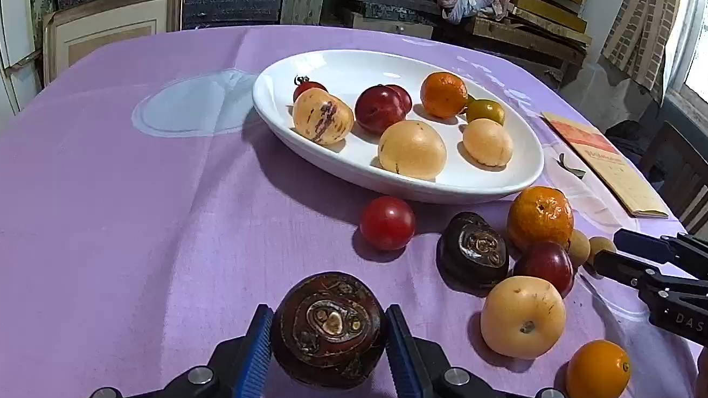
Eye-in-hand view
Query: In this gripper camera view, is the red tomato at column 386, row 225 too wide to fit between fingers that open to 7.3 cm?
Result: no
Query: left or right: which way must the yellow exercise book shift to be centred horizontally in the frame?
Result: left
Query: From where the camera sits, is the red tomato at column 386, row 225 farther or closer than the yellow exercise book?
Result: closer
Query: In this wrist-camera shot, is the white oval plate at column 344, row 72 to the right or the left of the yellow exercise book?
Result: left
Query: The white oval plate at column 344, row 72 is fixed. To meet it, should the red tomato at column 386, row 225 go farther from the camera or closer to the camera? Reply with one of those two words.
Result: farther
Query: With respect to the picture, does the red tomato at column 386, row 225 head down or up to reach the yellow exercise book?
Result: up
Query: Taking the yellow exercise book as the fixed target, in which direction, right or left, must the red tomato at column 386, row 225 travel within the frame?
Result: right
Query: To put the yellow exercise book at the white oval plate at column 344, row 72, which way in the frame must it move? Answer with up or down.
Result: up
